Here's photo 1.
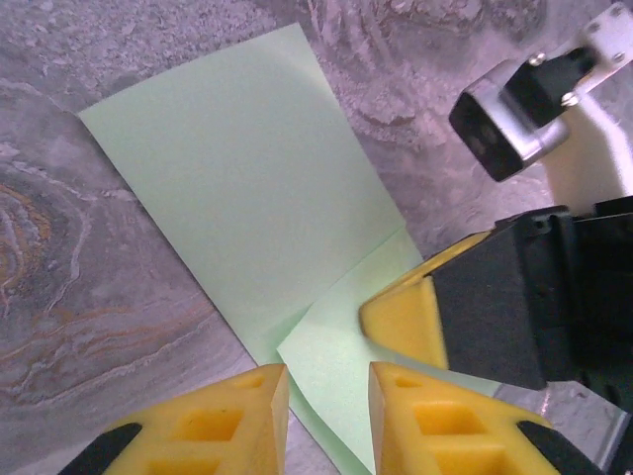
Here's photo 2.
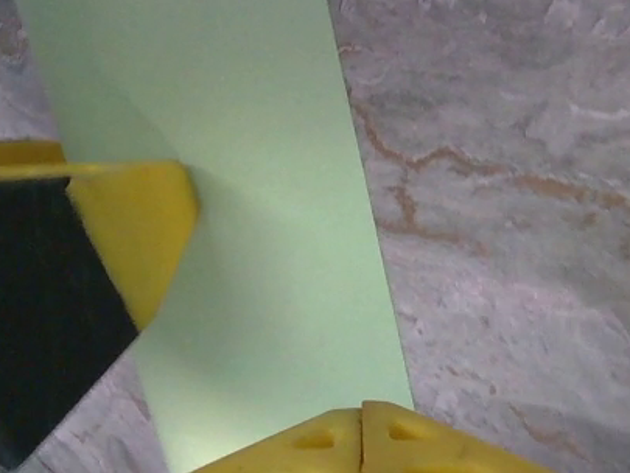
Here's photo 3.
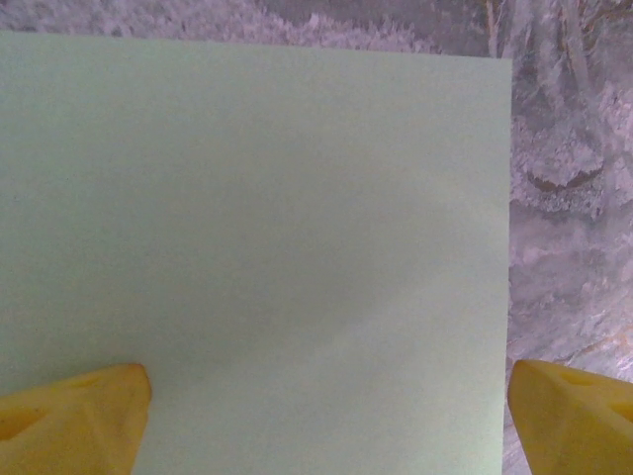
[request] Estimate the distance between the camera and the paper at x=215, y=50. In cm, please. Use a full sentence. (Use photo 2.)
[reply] Looking through the camera, the paper at x=215, y=50 is about 14.6 cm away.
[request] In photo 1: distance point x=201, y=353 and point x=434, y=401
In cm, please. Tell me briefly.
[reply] The distance from point x=201, y=353 to point x=434, y=401 is 8.9 cm.
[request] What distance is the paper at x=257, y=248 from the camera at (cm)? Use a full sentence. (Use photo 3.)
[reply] The distance between the camera and the paper at x=257, y=248 comes out to 10.1 cm.
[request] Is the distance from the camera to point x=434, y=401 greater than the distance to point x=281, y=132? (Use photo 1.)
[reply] no
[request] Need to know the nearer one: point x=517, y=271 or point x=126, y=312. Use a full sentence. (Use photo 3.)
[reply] Of point x=517, y=271 and point x=126, y=312, the camera is closer to point x=126, y=312.
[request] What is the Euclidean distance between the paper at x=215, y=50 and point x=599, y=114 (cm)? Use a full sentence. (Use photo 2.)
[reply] Taking depth into account, the paper at x=215, y=50 and point x=599, y=114 are 9.2 cm apart.
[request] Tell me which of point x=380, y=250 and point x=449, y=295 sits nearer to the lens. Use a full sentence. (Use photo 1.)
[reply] Measured from the camera, the closer of point x=380, y=250 and point x=449, y=295 is point x=449, y=295.
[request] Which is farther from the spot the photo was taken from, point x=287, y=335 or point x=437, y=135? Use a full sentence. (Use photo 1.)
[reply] Comparing how far point x=287, y=335 and point x=437, y=135 are from the camera, the farther is point x=437, y=135.
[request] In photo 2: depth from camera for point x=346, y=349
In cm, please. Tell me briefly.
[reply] The distance between the lens and point x=346, y=349 is 15.1 cm.
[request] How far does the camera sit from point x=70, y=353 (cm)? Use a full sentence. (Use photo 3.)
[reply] Relative to the camera, point x=70, y=353 sits at a depth of 8.8 cm.
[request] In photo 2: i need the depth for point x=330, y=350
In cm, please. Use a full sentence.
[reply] The distance between the camera and point x=330, y=350 comes out to 15.5 cm.
